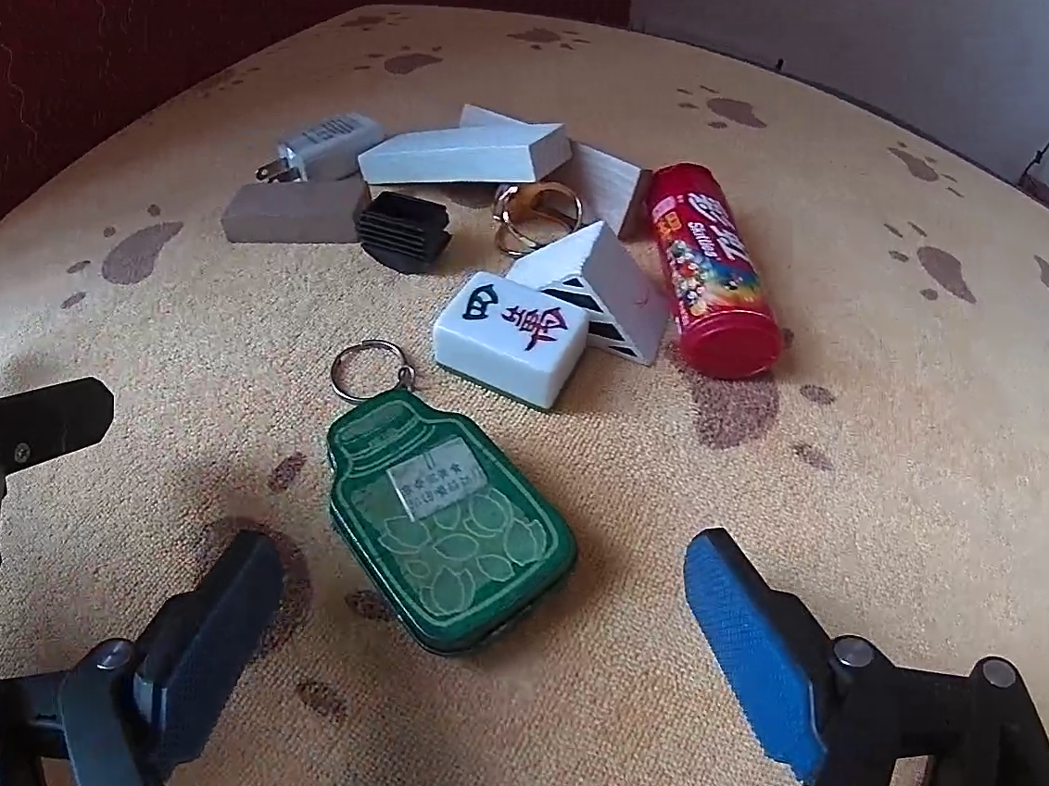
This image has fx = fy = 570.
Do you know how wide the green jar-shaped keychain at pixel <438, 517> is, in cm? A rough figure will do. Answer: It's about 4 centimeters across.
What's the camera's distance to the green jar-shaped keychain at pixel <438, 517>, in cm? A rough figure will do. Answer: The green jar-shaped keychain at pixel <438, 517> sits about 13 centimeters away.
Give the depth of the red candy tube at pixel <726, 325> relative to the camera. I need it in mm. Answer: Roughly 157 millimeters.
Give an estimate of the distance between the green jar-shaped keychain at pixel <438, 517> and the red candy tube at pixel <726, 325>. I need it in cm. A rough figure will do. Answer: Around 10 centimeters, point to point.
